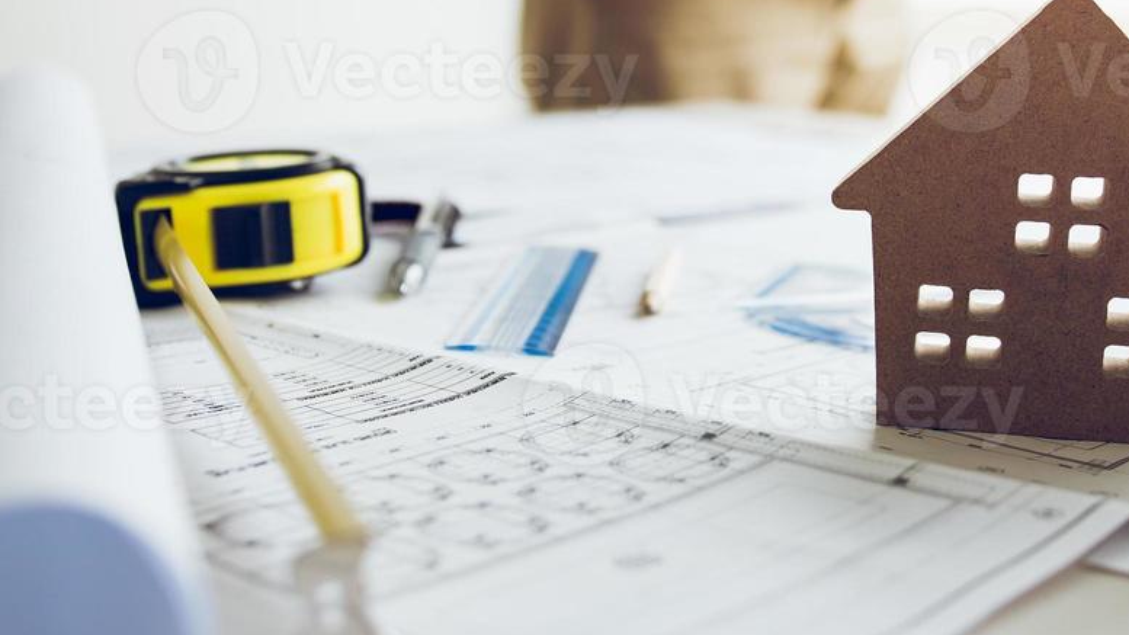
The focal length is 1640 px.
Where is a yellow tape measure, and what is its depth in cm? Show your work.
Location: (243, 220)
Opposite edges: (121, 230), (365, 209)
Apparent size = √((365 − 121)² + (230 − 209)²) = 245 px
Physical size ≈ 7.3 cm
Depth = focal length × physical size / apparent size = 1640 × 7.3 / 245 = 48.9 cm
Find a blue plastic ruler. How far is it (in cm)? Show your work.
Location: (526, 302)
Opposite edges: (448, 348), (593, 252)
Apparent size = √((593 − 448)² + (348 − 252)²) = 174 px
Physical size ≈ 5.3 cm
Depth = focal length × physical size / apparent size = 1640 × 5.3 / 174 = 50.0 cm
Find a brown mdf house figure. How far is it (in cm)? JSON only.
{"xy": [1067, 241], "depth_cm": 37.0}
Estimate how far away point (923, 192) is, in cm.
37.1
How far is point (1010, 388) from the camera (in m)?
0.380
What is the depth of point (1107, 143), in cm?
36.3
